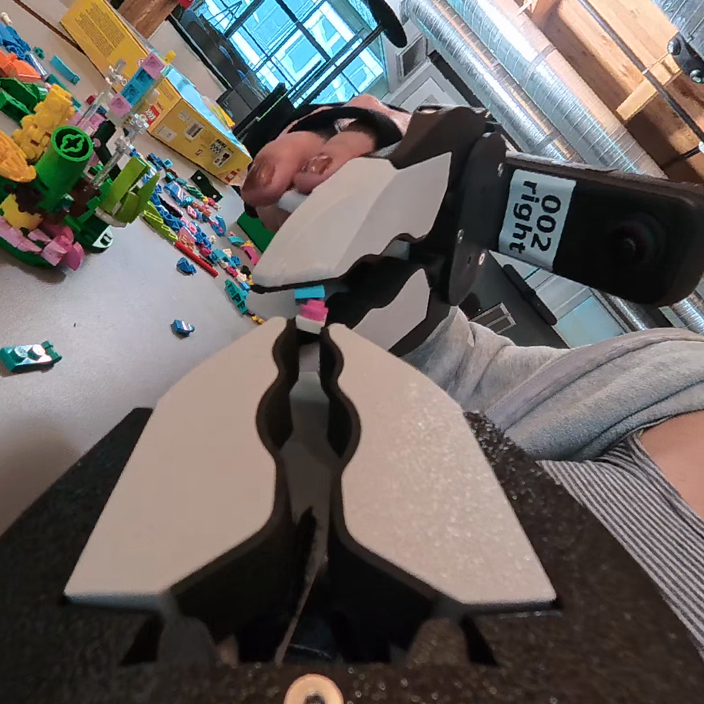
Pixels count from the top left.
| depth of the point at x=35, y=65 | 15 inches. |
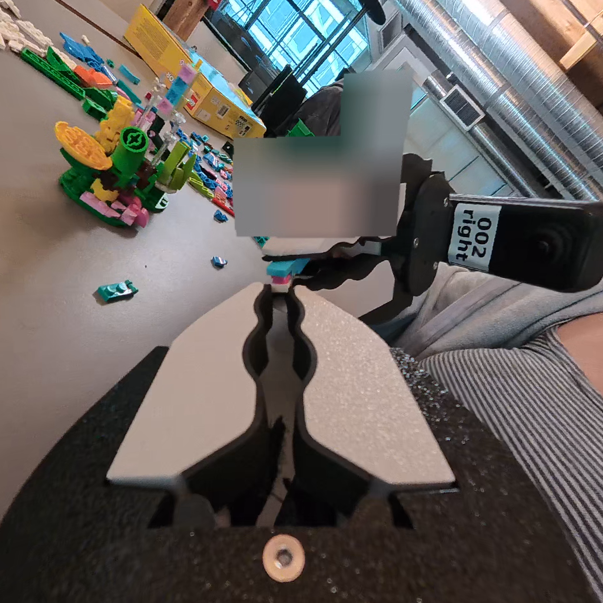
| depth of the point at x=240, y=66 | 167 inches. |
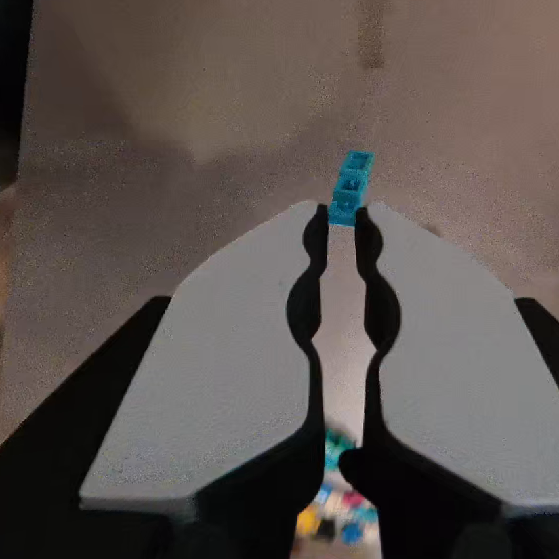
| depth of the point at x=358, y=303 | 9 inches. |
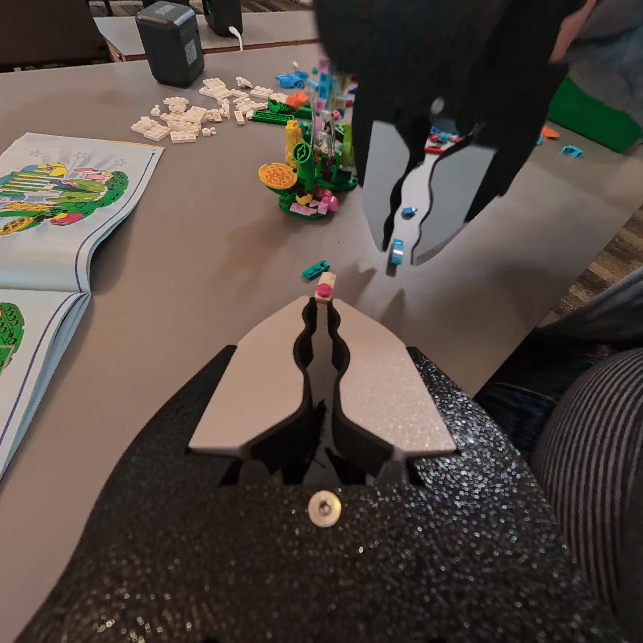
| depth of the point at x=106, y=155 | 10 inches. |
